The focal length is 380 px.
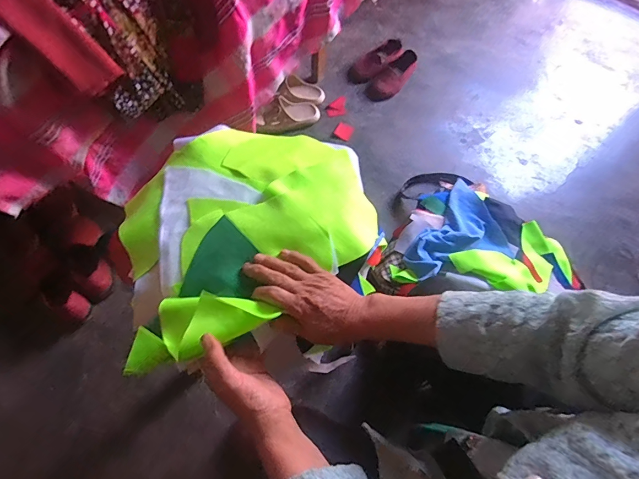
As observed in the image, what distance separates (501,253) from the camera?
3.062 ft

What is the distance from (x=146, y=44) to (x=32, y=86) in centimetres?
18.6

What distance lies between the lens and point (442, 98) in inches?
54.06

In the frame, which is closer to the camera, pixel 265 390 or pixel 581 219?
pixel 265 390

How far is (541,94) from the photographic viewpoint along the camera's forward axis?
1.42m

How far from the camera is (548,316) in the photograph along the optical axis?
14.43 inches

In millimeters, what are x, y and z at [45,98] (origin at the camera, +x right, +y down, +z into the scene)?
(-399, -205, 551)

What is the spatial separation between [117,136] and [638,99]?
1825mm

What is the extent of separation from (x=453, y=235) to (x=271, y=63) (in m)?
0.59

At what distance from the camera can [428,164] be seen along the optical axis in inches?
46.89

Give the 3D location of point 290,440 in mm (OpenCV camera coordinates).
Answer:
(-29, 201, 382)

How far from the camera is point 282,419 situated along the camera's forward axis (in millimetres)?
390

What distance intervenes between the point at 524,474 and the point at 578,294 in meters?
0.17

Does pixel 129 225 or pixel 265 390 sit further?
pixel 129 225

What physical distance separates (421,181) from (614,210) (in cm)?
60.3

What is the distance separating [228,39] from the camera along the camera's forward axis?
700 mm

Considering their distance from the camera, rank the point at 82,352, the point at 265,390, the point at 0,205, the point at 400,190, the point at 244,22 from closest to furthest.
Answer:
the point at 265,390 < the point at 0,205 < the point at 244,22 < the point at 82,352 < the point at 400,190

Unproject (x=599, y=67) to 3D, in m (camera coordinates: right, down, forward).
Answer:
(1.125, -0.693, 1.551)

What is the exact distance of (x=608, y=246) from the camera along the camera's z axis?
111.4 cm

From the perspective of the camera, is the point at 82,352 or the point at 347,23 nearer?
the point at 82,352

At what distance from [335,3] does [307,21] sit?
9.2cm

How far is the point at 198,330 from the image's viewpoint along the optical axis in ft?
1.32

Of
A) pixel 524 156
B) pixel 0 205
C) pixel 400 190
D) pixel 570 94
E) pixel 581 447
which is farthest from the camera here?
pixel 570 94
